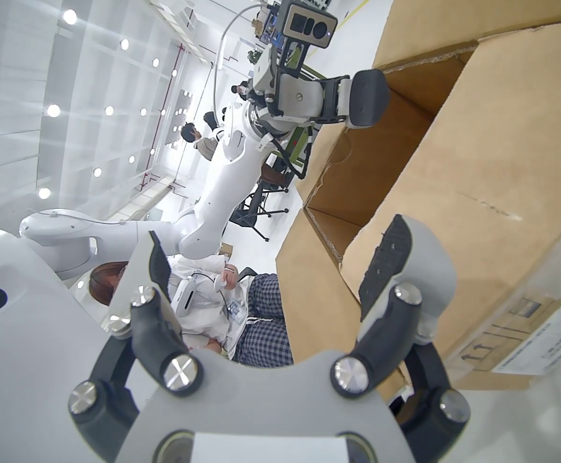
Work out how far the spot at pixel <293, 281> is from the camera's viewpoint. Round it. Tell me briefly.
Around 34 centimeters.
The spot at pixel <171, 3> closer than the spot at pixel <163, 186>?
yes
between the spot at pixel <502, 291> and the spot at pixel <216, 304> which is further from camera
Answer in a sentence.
The spot at pixel <216, 304> is deeper.
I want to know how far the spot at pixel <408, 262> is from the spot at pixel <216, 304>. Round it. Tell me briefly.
Close to 108 centimeters.
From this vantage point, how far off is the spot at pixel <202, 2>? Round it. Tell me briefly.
About 397 centimeters.
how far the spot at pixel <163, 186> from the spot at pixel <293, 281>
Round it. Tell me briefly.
Straight line: 650 centimeters.
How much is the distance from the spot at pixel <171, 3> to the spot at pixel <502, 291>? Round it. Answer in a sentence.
They're about 639 centimeters apart.
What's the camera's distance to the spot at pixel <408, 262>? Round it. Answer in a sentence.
The spot at pixel <408, 262> sits about 8 centimeters away.
